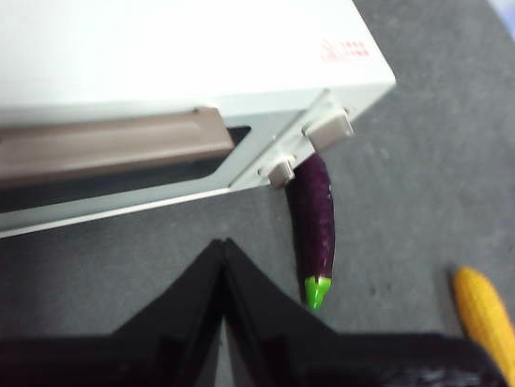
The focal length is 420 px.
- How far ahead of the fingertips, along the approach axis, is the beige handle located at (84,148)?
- Only counting the approach direction, the beige handle located at (84,148) is forward of the fingertip plane by 4 inches.
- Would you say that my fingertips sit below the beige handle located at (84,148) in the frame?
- Yes.
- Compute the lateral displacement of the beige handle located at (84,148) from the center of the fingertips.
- Measured sideways from the fingers, the position of the beige handle located at (84,148) is 3 inches to the left.
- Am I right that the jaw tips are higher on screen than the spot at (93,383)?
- Yes.
